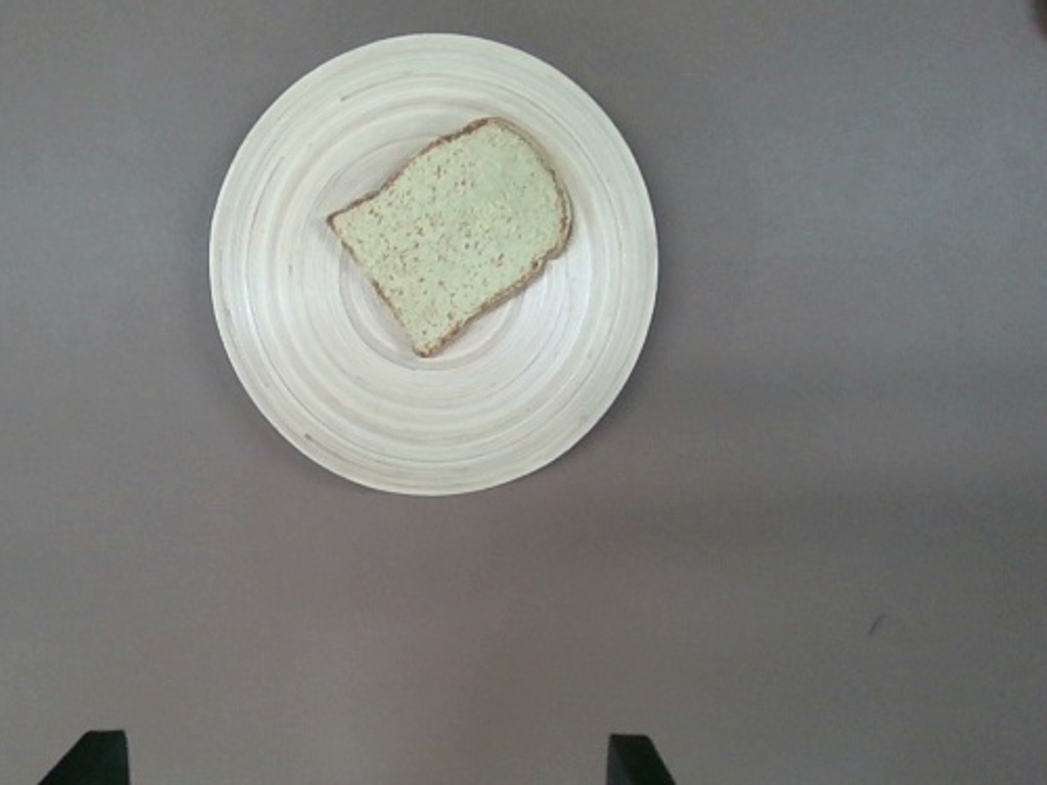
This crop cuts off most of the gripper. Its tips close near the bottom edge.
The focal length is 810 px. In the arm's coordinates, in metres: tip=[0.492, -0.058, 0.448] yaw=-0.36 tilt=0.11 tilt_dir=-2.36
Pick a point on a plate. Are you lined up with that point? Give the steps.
Plate: at (484, 413)
Spot straight below the gripper: (431, 453)
Offset right in the picture ≈ 0.039 m
Offset up in the picture ≈ 0.027 m
Picture right, in the arm's axes = (cos(yaw), sin(yaw)) = (cos(-0.36), sin(-0.36)) = (0.936, -0.352)
Picture up, in the arm's axes = (-sin(yaw), cos(yaw)) = (0.352, 0.936)
Move = offset right × picture right + offset up × picture up = 0.039 × (0.936, -0.352) + 0.027 × (0.352, 0.936) = (0.046, 0.012) m
Goal = tip + move = (0.492, -0.058) + (0.046, 0.012) = (0.538, -0.046) m
Length of the move = √(0.046² + 0.012²) = 0.048 m
Lined up (within 0.02 m)? 0.048 ≥ 0.02, so no
